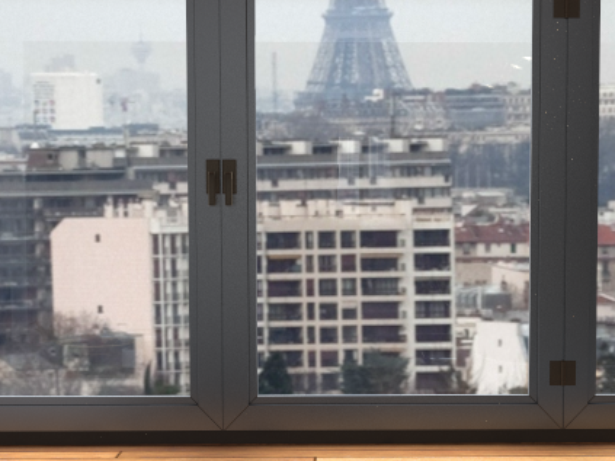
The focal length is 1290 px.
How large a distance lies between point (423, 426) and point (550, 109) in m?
0.96

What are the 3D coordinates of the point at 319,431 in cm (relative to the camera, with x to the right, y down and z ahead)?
(3, 57, 363)

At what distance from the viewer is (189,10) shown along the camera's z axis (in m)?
3.61

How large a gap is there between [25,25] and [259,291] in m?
0.98

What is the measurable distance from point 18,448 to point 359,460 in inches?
37.9

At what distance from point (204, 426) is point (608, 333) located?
46.2 inches

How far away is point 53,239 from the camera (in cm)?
365

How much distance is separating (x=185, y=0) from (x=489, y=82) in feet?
2.86

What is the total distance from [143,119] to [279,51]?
0.43 meters

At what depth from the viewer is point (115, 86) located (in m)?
3.63

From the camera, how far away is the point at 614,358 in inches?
142

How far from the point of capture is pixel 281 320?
3.64 m

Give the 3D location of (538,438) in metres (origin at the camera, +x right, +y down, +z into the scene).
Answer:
(0.66, 0.59, 3.61)

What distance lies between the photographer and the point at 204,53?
360 cm

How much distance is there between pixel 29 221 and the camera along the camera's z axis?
365cm

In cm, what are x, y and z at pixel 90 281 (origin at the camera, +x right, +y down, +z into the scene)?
(-61, 14, 365)

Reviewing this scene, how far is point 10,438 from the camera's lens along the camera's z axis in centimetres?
366

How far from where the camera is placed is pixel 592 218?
3.59 m
